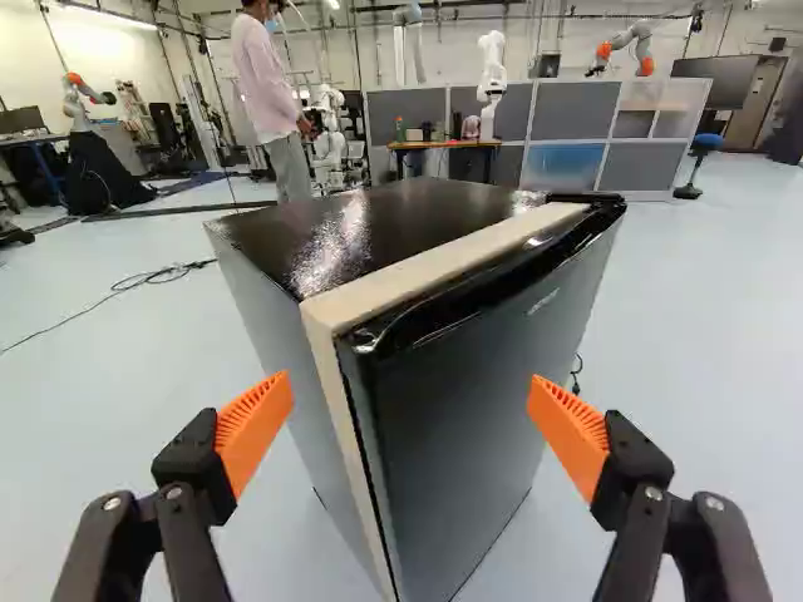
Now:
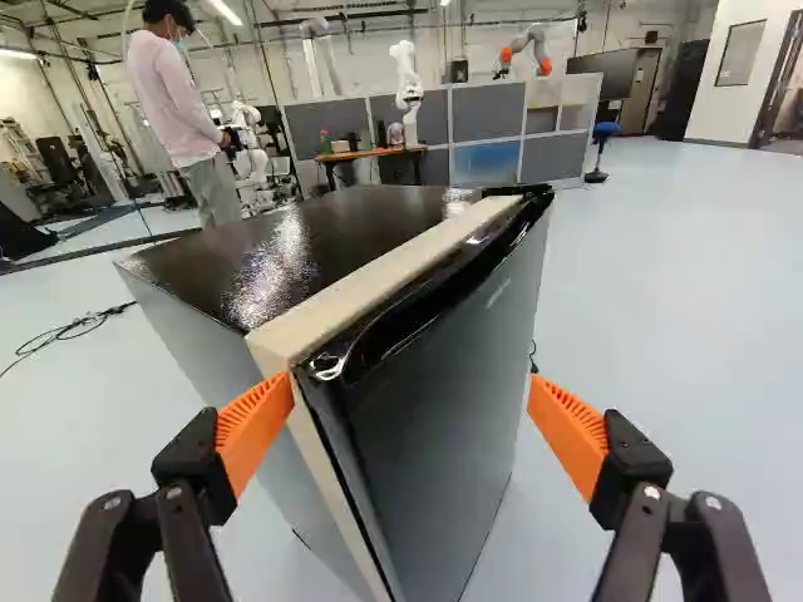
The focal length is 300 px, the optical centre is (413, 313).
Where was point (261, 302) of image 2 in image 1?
[317, 276]
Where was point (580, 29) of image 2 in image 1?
[694, 29]
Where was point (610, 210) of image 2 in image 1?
[698, 231]
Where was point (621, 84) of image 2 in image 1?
[734, 93]
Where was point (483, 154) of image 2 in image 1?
[561, 156]
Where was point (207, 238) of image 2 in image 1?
[280, 212]
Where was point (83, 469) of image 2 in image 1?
[151, 396]
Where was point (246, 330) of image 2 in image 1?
[301, 298]
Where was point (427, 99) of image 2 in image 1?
[509, 93]
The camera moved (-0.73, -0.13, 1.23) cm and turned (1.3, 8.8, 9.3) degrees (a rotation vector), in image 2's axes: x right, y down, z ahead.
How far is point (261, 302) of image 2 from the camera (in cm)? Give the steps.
In image 1: (317, 276)
Lens distortion: small
With the camera's turn undone = (317, 276) rotated by (-1.3, -8.8, -9.3) degrees = (259, 302)
Parallax in x = 259 − 261 = -2 px, too small to triangulate
Depth ≈ 24.4 cm
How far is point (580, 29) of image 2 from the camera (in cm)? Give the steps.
In image 1: (694, 29)
Lens distortion: too large to triangulate
Depth ≈ 683.8 cm
